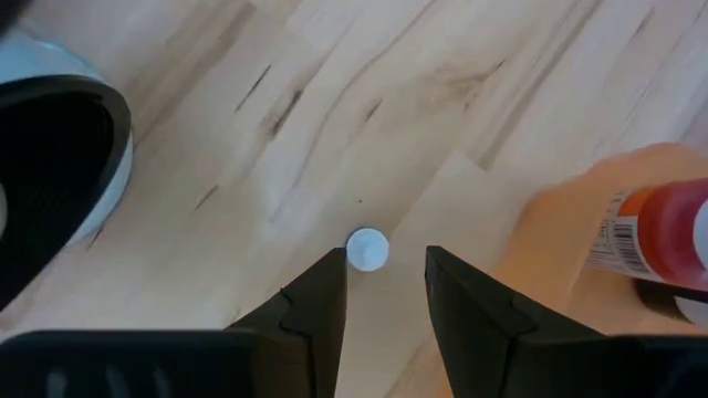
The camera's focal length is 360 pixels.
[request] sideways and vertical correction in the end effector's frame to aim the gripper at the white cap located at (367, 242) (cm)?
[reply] left: 0.5, then down: 2.2
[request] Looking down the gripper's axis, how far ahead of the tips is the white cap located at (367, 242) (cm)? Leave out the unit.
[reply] 5.9
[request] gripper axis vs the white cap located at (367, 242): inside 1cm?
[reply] no
